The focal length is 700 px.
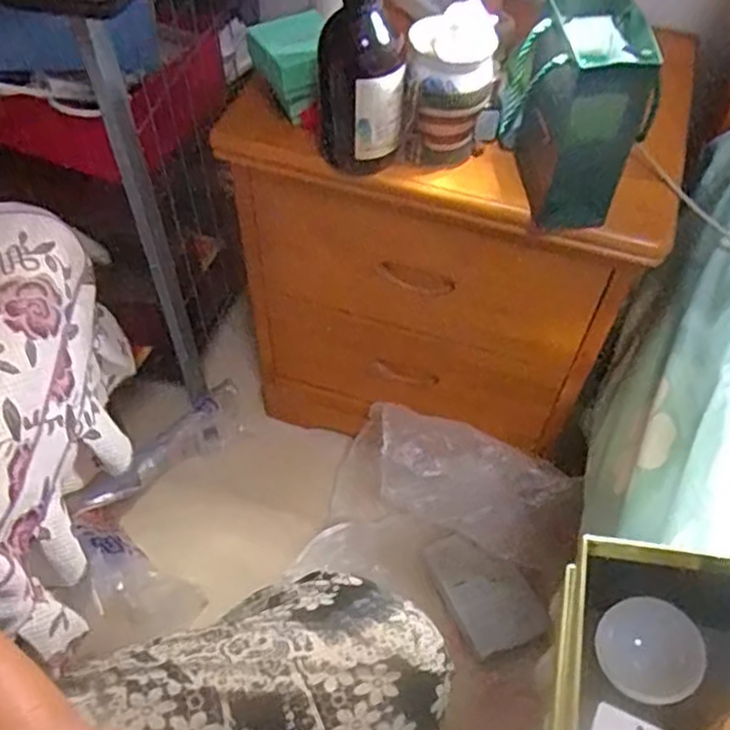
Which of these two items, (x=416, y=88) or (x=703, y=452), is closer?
(x=703, y=452)

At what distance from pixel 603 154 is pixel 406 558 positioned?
21.67 inches

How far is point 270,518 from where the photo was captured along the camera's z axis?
3.263 ft

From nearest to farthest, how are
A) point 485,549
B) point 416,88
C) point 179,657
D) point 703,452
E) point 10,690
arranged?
point 10,690, point 179,657, point 703,452, point 416,88, point 485,549

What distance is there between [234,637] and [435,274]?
0.456m

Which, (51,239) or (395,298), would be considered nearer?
(51,239)

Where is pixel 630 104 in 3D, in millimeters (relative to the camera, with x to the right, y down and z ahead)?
(202, -197, 543)

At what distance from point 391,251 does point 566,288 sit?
19.1cm

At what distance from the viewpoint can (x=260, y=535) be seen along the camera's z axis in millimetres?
981

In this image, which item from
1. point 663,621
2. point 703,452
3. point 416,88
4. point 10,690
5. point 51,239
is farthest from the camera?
point 51,239

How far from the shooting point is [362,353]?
943 mm

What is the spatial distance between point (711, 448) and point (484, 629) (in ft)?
1.456

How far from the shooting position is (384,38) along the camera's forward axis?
60.5cm

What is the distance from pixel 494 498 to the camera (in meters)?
0.839

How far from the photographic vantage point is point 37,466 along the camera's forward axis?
2.025ft

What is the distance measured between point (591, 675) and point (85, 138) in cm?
75.6

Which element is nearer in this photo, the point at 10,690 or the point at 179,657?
the point at 10,690

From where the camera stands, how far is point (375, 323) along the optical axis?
0.889 metres

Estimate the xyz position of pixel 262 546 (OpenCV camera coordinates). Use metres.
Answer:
(-0.143, 0.254, 0.972)

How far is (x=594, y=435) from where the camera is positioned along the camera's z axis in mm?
822

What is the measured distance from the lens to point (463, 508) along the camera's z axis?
833mm

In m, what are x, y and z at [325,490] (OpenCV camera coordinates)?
(-0.057, 0.182, 1.010)

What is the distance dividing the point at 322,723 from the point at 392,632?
76mm
